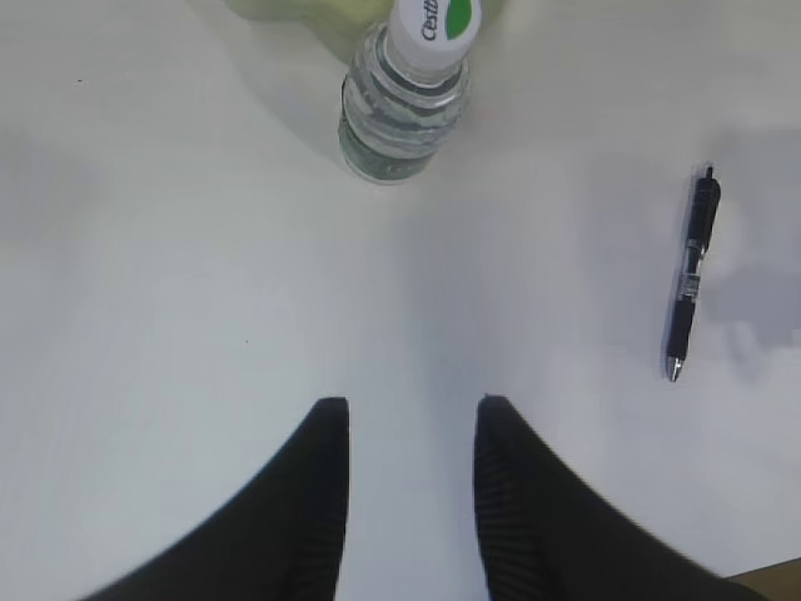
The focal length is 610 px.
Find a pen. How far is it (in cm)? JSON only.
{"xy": [707, 188], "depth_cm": 42.0}
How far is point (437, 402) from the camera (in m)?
0.394
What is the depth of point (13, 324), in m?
0.365
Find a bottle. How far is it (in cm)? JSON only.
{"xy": [407, 80], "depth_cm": 25.3}
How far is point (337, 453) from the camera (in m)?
0.100
